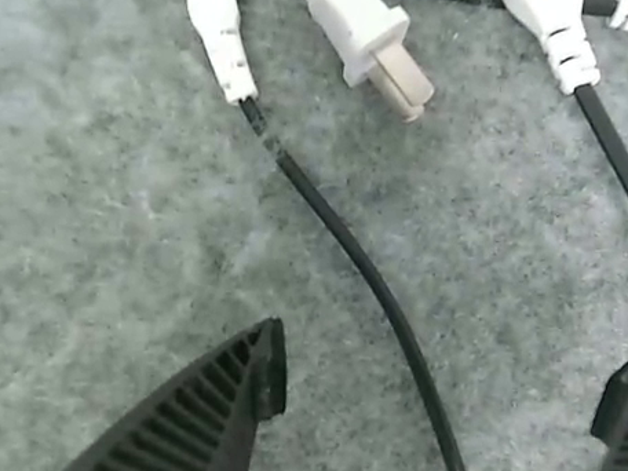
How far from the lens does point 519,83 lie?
15.1cm

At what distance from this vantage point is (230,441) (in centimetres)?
9.4

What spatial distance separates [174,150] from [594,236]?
0.328 ft

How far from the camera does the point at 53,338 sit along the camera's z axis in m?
0.127

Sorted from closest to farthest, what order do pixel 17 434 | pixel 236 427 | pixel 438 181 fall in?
1. pixel 236 427
2. pixel 17 434
3. pixel 438 181

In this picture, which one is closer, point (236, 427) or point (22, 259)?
point (236, 427)

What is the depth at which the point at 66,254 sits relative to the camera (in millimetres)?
130

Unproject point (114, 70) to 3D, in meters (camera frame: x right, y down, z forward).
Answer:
(-0.043, -0.036, 0.137)

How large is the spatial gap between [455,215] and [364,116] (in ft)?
0.103

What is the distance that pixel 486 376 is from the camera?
13.8 centimetres

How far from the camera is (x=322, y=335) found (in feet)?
0.441

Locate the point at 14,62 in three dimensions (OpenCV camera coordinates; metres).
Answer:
(-0.063, -0.037, 0.135)

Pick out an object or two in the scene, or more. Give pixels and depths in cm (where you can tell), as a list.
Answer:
- plug (353, 14): 12.7 cm
- black cord (375, 283)

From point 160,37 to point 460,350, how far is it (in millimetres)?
97

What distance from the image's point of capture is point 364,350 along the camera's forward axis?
0.135m

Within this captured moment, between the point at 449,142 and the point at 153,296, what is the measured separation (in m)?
0.076

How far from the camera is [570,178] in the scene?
149 mm

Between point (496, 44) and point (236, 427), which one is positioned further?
point (496, 44)
